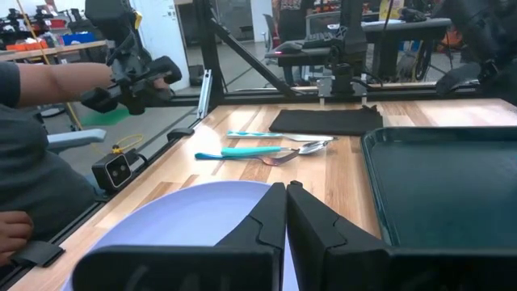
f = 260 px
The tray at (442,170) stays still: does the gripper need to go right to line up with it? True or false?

true

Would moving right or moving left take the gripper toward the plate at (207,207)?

left

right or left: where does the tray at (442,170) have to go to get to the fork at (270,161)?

left

